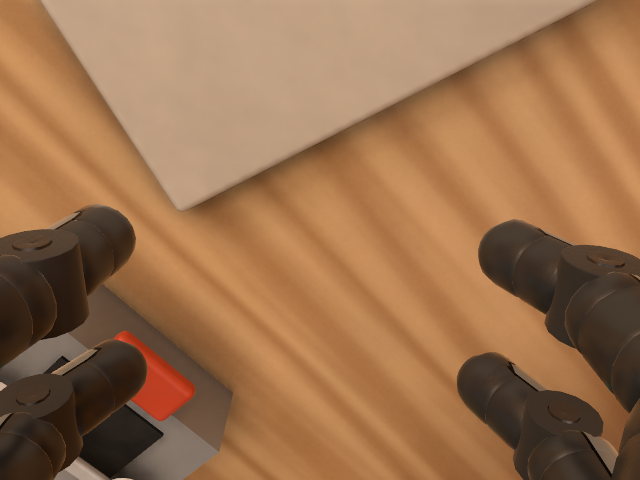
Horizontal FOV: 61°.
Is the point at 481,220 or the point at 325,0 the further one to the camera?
the point at 481,220

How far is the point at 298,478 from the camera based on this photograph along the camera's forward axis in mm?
387

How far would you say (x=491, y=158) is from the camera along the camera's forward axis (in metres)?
0.297

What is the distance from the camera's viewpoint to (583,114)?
0.944ft

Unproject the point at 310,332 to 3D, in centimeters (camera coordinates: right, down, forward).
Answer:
(-0.6, 5.8, 34.0)

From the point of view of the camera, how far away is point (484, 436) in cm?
37.1

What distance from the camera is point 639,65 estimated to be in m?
0.278

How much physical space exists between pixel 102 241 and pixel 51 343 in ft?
0.652

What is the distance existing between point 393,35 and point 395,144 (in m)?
0.059

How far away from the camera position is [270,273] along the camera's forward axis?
1.065 ft

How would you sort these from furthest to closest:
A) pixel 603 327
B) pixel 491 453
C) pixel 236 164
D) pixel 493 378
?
pixel 491 453
pixel 236 164
pixel 493 378
pixel 603 327

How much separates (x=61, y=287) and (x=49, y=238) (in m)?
0.010

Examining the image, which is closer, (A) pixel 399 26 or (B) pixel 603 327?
(B) pixel 603 327

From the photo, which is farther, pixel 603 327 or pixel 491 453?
pixel 491 453

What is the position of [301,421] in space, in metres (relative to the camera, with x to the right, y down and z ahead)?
(-0.013, 0.123, 0.367)

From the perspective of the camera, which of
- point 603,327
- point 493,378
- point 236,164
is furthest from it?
point 236,164

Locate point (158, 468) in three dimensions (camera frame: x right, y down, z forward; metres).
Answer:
(-0.093, 0.132, 0.313)

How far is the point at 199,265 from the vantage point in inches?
12.71

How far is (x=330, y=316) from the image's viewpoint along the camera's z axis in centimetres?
33.6

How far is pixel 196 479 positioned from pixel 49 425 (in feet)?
1.008

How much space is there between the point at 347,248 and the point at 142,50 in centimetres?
15.1

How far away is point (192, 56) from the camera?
0.857 ft

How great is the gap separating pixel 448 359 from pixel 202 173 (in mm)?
192
